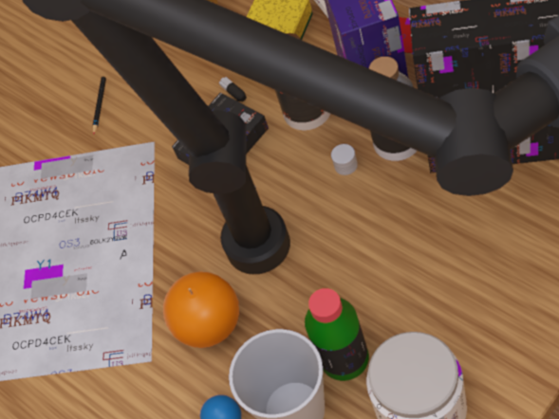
**Would the ball @ (220, 415) be more than 4.5 feet from the camera in this shot? Return a boolean.**
False

**What distance is the spot at pixel (68, 224) from the camera at?**
4.3 feet

**Guess how far the cup @ (280, 382) is from the lens.**
3.7 feet

**How far does the cylinder @ (344, 159) lie from the point of view of this shot?**
4.1 feet

